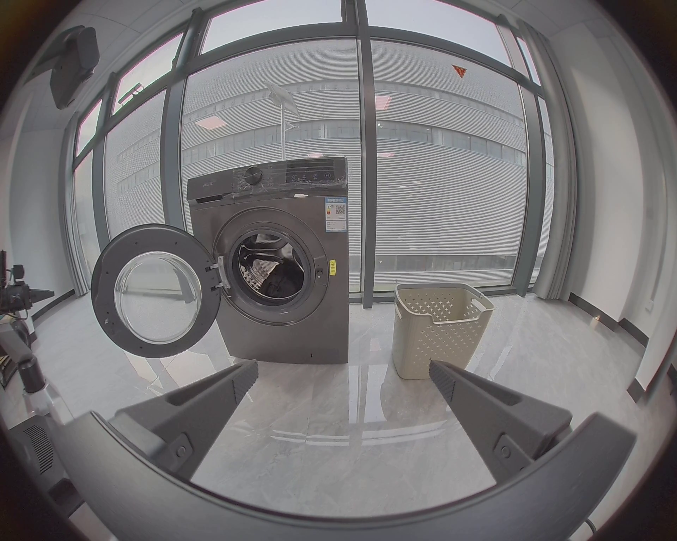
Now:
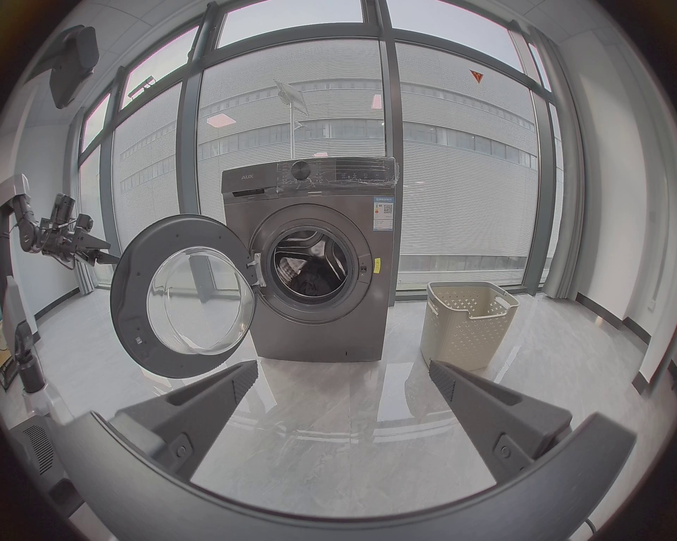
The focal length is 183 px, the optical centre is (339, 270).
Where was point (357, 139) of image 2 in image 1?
[332, 140]
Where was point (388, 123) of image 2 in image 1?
[363, 123]
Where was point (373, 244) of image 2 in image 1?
[327, 245]
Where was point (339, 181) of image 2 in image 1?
[289, 183]
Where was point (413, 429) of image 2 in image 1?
[371, 436]
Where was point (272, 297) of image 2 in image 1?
[236, 298]
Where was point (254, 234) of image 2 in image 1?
[216, 237]
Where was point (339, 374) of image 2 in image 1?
[305, 376]
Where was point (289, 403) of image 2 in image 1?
[253, 401]
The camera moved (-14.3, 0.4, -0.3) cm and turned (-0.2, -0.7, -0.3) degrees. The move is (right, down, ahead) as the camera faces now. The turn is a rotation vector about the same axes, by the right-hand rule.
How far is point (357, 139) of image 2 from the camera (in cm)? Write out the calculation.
Same point in image 1: (332, 140)
Lens distortion: too large to triangulate
Depth by eye ≈ 102.4 cm
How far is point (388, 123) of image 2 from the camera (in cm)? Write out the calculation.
Same point in image 1: (363, 123)
Lens distortion: too large to triangulate
Depth by eye ≈ 91.5 cm
